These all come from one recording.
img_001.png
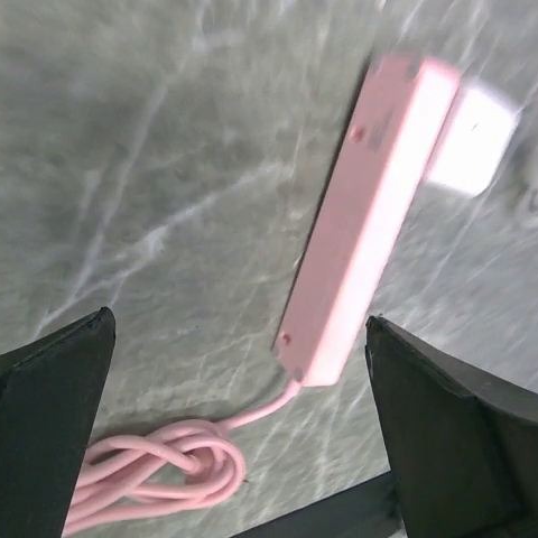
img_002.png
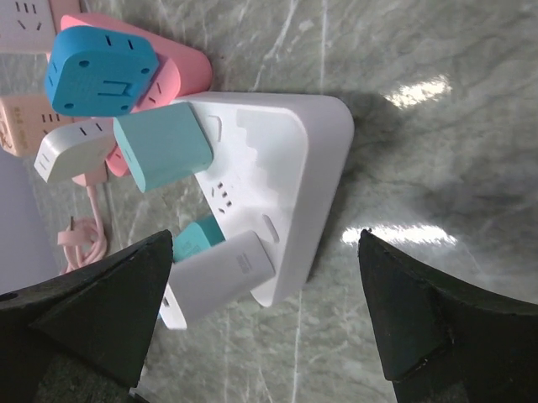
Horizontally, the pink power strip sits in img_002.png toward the left.
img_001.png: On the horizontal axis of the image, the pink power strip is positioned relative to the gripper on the right.
